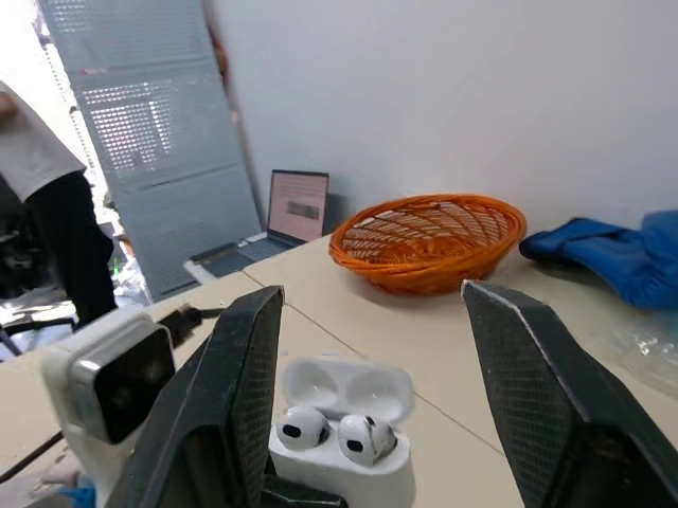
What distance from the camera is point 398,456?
0.433 ft

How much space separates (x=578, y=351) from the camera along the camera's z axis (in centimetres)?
6.7

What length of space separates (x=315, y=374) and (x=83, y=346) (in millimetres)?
96

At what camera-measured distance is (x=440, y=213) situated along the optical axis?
0.68 meters

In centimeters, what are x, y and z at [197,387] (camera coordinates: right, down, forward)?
(-2.2, 2.0, 6.3)

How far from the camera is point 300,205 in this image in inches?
43.73

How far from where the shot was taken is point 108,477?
0.17 m

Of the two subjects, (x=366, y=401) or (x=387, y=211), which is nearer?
(x=366, y=401)

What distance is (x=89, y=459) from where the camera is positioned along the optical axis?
0.572 ft

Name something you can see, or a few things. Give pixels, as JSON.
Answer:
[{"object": "person", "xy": [42, 212]}]

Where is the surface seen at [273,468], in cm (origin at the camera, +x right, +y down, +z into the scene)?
(-2.4, 7.6, 14.7)

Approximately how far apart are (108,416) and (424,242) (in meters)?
0.56

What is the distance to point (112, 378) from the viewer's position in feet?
0.54

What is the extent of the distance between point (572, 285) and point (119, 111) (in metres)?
1.31

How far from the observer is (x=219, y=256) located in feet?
3.90

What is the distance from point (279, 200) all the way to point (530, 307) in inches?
45.66

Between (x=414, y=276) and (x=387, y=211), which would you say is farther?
(x=387, y=211)

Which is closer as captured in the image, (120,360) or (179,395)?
(179,395)
